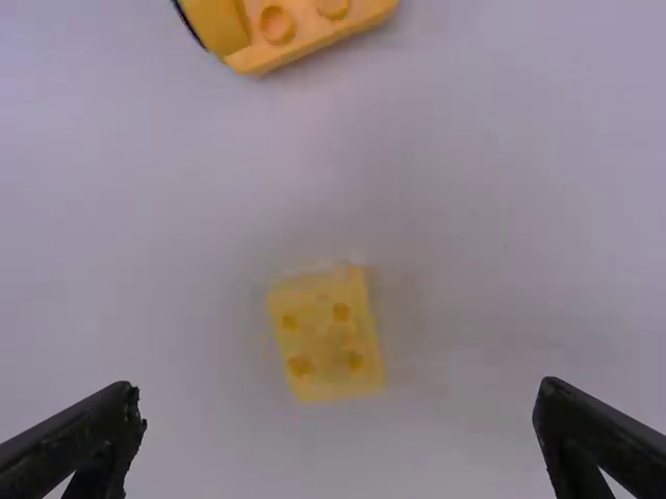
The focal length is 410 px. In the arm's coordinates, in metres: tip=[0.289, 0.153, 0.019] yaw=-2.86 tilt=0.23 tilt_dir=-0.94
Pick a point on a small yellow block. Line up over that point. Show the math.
Small yellow block: pixel (324, 333)
Where the gripper would land: (346, 338)
Error right in the picture ≈ -0.007 m
Error up in the picture ≈ 0.002 m
Picture right, in the arm's axes = (cos(yaw), sin(yaw)) = (cos(-2.86), sin(-2.86)) = (-0.961, -0.278)
Picture up, in the arm's axes = (-sin(yaw), cos(yaw)) = (0.278, -0.961)
Move = error right × picture right + error up × picture up = -0.007 × (-0.961, -0.278) + 0.002 × (0.278, -0.961) = (0.007, 0.000) m
Goal = tip + move = (0.289, 0.153) + (0.007, 0.000) = (0.296, 0.153) m
Distance to move = √(0.007² + 0.000²) = 0.007 m
Lined up already (within 0.02 m)? 0.007 < 0.02, so yes
